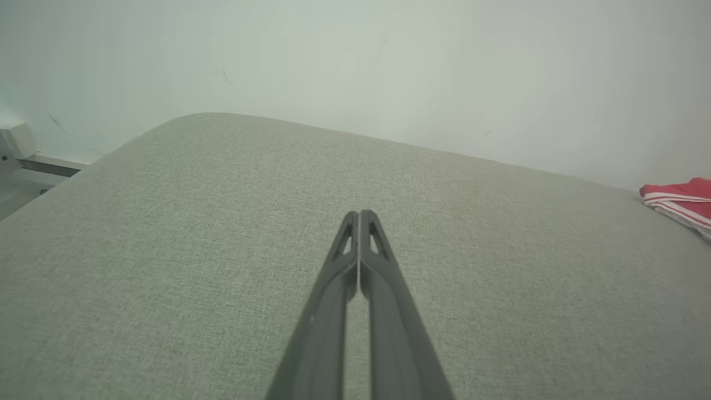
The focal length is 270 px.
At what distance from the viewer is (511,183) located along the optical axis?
15.10 inches

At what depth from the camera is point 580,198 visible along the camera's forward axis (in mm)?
390

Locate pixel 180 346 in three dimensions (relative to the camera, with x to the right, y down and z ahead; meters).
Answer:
(-0.105, 0.093, 0.159)

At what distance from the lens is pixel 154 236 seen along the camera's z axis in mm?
217

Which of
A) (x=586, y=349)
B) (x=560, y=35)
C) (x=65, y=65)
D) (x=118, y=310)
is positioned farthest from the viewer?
(x=65, y=65)

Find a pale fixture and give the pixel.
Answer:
(16,144)

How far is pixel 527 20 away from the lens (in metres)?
0.488

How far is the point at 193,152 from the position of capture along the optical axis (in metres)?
0.331

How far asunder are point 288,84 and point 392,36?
23.2cm

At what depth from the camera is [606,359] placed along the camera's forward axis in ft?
0.621

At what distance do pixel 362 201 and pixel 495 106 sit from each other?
0.459 m

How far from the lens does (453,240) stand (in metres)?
0.255

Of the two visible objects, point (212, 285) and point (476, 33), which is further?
point (476, 33)

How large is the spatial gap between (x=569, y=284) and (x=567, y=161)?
0.534 m

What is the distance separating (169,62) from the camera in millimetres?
564

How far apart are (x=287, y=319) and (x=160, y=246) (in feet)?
0.391

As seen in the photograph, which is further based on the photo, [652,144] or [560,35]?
[652,144]

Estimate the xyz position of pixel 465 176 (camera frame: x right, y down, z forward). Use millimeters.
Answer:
(150, -22, 372)
